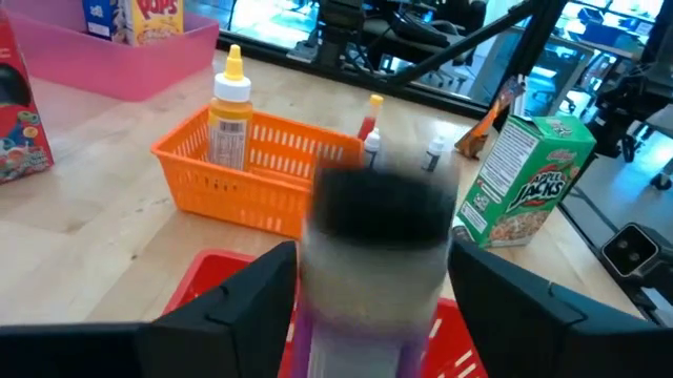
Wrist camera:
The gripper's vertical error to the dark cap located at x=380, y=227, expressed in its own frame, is 19 millimetres up.
